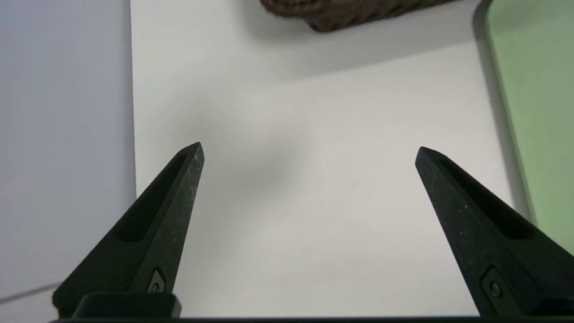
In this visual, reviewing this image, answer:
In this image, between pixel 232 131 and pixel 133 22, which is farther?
pixel 133 22

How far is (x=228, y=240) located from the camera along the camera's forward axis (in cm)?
33.5

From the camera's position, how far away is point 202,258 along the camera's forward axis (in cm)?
34.0

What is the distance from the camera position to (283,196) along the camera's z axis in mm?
324

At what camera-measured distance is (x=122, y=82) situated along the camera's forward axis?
400 mm

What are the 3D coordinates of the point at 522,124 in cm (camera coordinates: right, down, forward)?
(22.3, -3.7, 27.0)

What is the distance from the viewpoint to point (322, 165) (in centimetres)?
31.7

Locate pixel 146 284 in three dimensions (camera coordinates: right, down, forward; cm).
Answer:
(-3.4, 3.0, 7.0)

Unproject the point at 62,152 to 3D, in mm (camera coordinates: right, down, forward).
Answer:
(-277, -13, 353)

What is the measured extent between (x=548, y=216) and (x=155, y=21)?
1.674 feet

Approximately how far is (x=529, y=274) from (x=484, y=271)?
0.016 metres

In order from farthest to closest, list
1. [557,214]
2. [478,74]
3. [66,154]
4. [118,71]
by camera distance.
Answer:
[118,71], [66,154], [478,74], [557,214]

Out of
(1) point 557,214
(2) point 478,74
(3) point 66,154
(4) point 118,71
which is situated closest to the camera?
(1) point 557,214

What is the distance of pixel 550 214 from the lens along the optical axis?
25.5cm

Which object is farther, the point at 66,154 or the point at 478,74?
the point at 66,154

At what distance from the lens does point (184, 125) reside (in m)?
0.371

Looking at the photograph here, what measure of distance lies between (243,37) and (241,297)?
12.27 inches

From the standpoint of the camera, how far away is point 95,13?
38.5 centimetres

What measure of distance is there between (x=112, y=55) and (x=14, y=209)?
0.232 m

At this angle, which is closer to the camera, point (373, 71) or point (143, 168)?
point (373, 71)

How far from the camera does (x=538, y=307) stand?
0.063m

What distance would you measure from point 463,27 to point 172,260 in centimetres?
34.7

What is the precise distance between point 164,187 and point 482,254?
9.8cm
